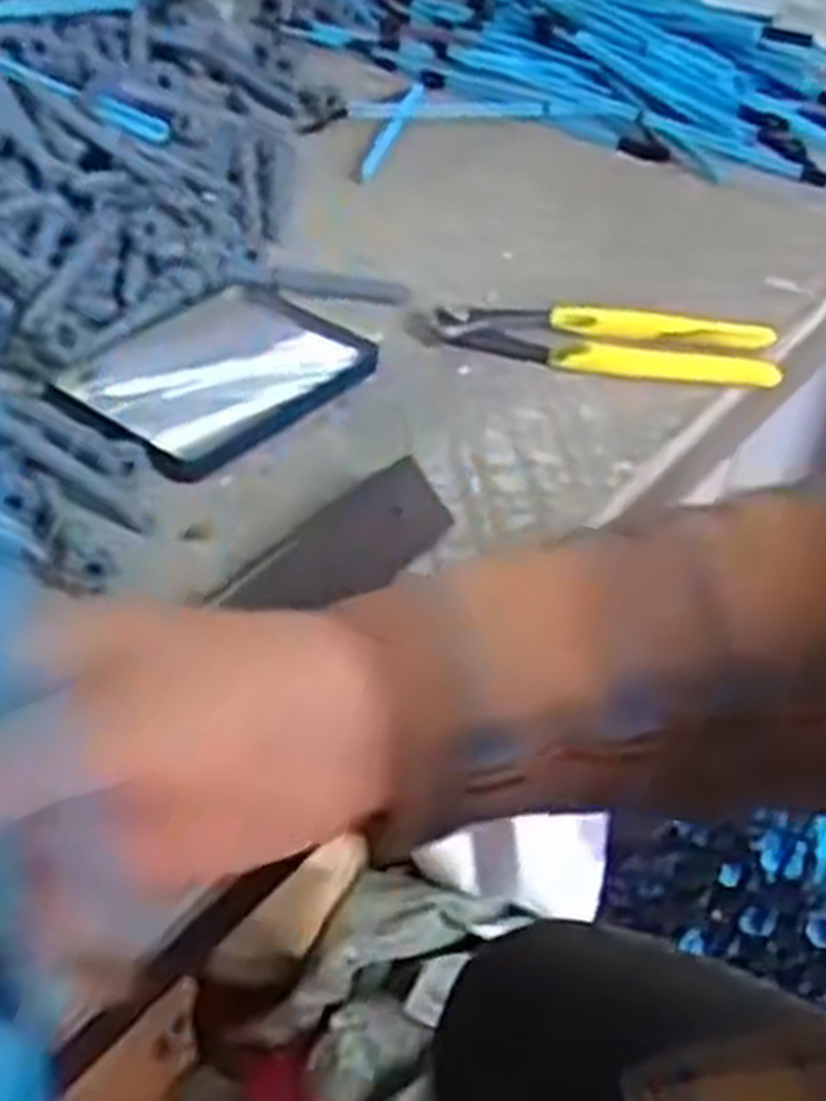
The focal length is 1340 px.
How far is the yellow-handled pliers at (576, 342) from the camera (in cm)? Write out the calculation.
Edge pixels: (411, 328), (767, 352)
True span across the view ≈ 17.3 cm
Span in pixels = √((767 - 411)² + (352 - 328)²) = 357 px
Depth = focal length × true span / span in pixels = 1340 × 17.3 / 357 = 64.9 cm
